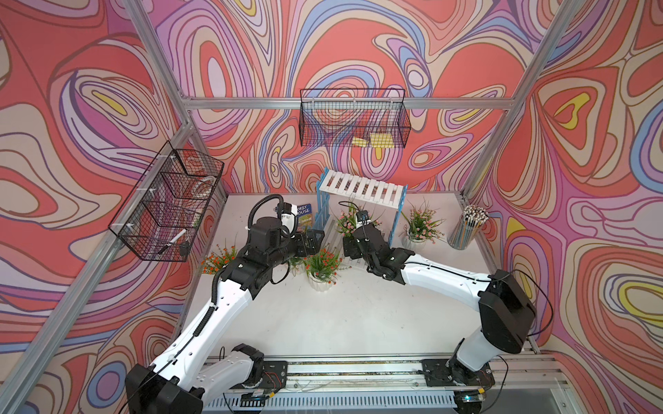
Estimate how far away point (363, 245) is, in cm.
64.7
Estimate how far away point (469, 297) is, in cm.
47.9
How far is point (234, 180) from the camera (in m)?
1.20
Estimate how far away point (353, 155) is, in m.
1.12
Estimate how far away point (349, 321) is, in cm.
85.0
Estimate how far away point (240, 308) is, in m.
0.49
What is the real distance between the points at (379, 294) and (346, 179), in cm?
42.7
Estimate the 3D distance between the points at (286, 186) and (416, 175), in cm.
62.2
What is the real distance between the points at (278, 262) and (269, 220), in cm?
10.8
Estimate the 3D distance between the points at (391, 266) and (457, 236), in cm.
51.9
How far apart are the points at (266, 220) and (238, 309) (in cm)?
19.5
